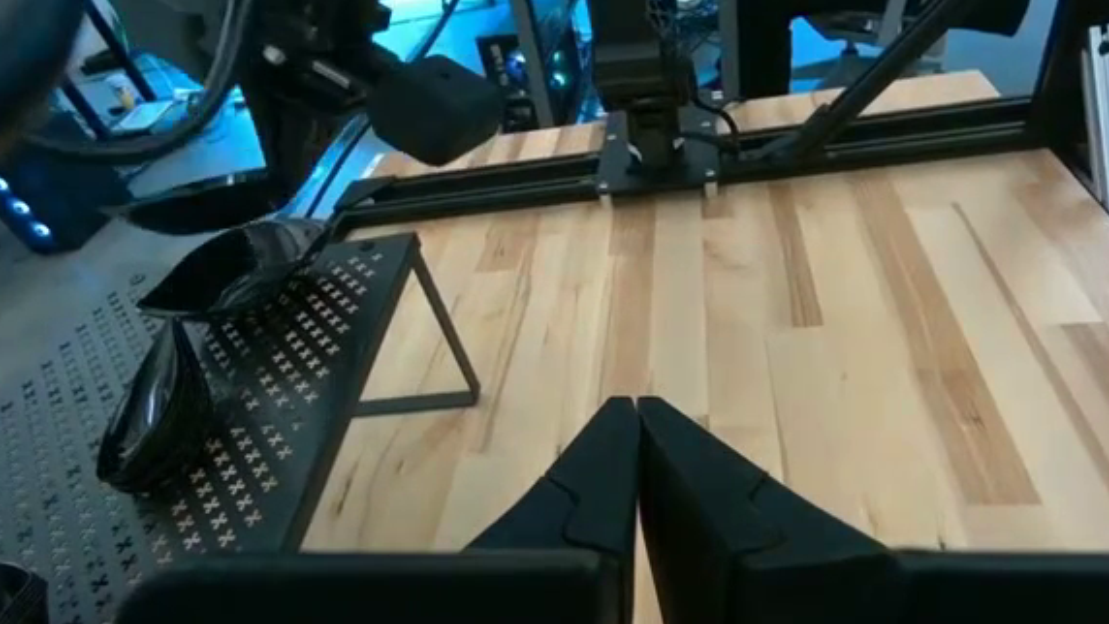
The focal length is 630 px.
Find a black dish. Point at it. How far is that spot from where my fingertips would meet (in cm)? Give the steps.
Where the fingertips would meet: pixel (638, 430), depth: about 11.0 cm
Black dish: pixel (233, 274), depth: about 35.7 cm
Forward = object depth - fingertip depth = 35.7 - 11.0 = 24.7 cm
Right of the fingertips: about -20.8 cm
Down from the fingertips: about -4.5 cm
Distance = sqrt(forward^2 + right^2 + down^2) = sqrt(24.7^2 + (-20.8)^2 + (-4.5)^2) = 32.6 cm
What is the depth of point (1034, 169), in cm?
55.9
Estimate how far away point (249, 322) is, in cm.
35.2
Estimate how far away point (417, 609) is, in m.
0.036
